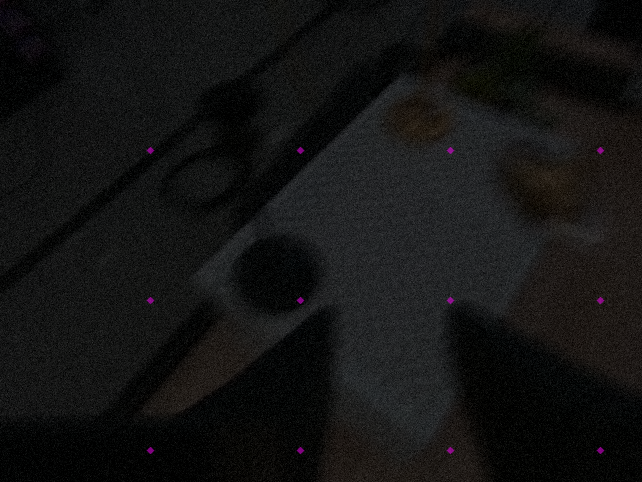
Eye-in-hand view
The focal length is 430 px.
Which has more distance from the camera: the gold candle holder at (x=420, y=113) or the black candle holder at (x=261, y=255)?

The gold candle holder sits farther back.

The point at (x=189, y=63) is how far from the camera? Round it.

216 cm from the camera.

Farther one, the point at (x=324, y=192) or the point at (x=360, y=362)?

The point at (x=324, y=192) sits farther back.

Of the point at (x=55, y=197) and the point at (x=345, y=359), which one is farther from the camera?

The point at (x=55, y=197) is more distant.

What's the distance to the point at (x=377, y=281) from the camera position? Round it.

About 34 cm.

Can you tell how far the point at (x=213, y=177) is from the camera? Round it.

The depth is 167 cm.

